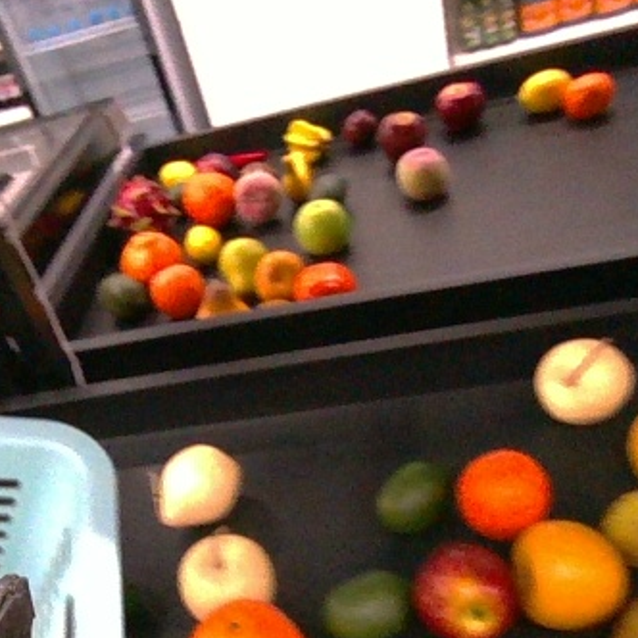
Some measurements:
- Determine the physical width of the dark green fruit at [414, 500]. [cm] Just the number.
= 7
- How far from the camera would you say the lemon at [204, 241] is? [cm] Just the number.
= 143
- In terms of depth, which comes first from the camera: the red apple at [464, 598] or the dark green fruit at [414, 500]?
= red apple
